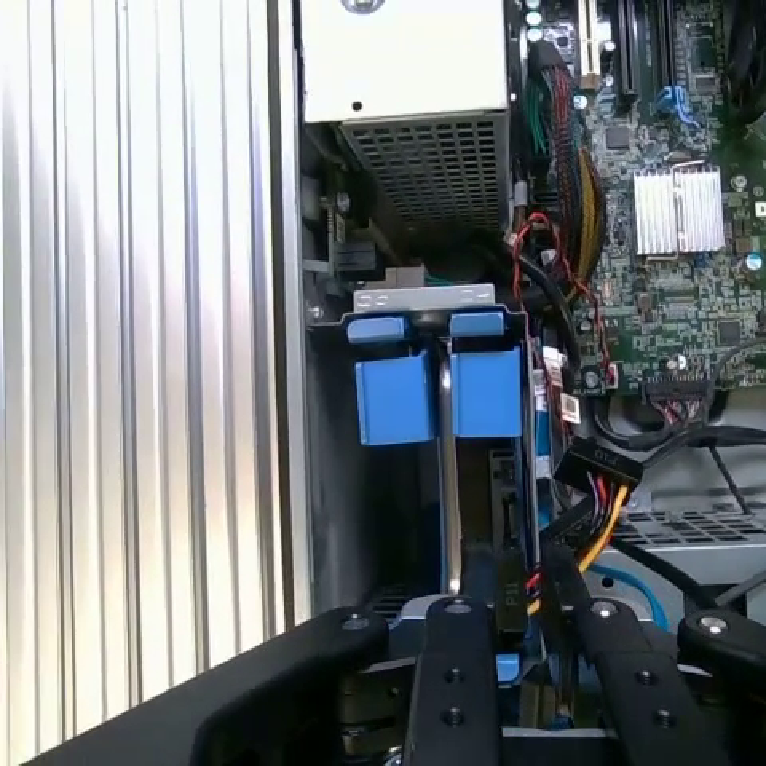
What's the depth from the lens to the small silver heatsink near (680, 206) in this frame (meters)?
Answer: About 0.322 m
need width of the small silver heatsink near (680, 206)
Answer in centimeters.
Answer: About 4.5 cm
